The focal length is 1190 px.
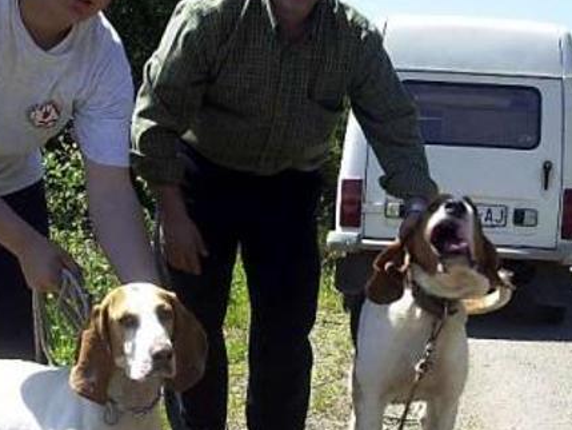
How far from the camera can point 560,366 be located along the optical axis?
7.42m

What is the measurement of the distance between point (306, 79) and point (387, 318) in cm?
86

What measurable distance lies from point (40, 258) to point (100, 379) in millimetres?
357

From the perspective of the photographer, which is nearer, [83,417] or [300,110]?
[83,417]

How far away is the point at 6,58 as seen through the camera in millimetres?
3235

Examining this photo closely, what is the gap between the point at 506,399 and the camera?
6303 mm

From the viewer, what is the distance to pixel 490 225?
9.41 metres

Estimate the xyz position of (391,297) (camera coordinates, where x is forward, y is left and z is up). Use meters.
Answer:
(3.96, -0.35, -0.27)

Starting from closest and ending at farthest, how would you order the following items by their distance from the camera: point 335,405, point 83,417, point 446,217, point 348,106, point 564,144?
1. point 83,417
2. point 446,217
3. point 348,106
4. point 335,405
5. point 564,144

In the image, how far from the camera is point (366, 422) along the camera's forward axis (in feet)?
13.0

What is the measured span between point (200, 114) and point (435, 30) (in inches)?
226

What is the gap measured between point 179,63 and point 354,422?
63.9 inches

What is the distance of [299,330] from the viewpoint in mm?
4357

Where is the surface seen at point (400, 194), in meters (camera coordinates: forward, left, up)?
(4.11, -0.40, 0.07)

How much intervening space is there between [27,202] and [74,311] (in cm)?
66

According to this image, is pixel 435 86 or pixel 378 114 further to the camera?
pixel 435 86

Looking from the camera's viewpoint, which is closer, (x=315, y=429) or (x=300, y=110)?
(x=300, y=110)

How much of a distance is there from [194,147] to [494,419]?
2.43 metres

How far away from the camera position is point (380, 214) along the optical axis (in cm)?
928

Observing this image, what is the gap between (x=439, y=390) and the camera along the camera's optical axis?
13.1 feet

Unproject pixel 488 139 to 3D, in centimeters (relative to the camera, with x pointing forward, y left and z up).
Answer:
(947, -162, 61)

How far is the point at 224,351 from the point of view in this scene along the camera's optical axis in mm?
4417

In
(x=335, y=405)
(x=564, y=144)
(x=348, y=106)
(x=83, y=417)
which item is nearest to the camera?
(x=83, y=417)
